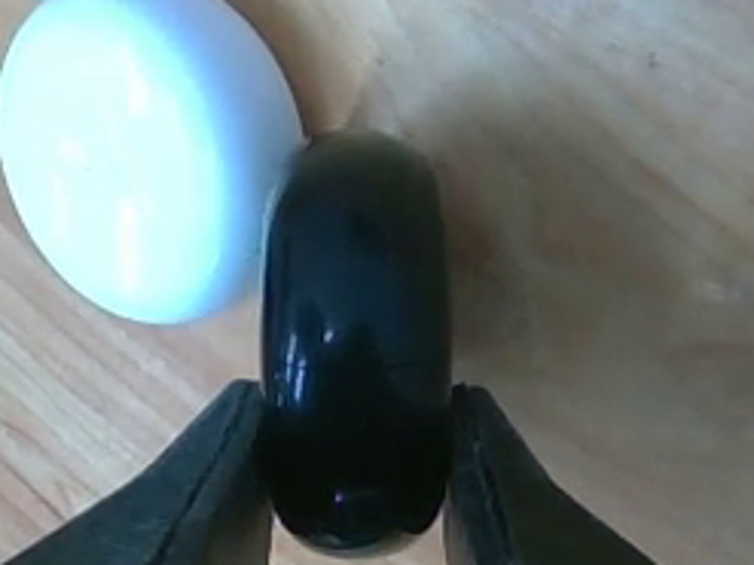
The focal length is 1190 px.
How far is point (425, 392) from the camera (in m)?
0.121
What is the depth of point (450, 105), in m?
0.150
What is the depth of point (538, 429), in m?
0.159
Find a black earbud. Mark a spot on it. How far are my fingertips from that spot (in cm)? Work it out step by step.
Where the fingertips would meet: at (360, 417), depth ≈ 14.9 cm
Black earbud: at (355, 245), depth ≈ 12.2 cm
Forward = object depth − fingertip depth = 12.2 − 14.9 = -2.7 cm
Right of the fingertips ≈ 0.1 cm
Down from the fingertips ≈ -2.1 cm
Distance = √(forward² + right² + down²) = √((-2.7)² + 0.1² + (-2.1)²) = 3.4 cm
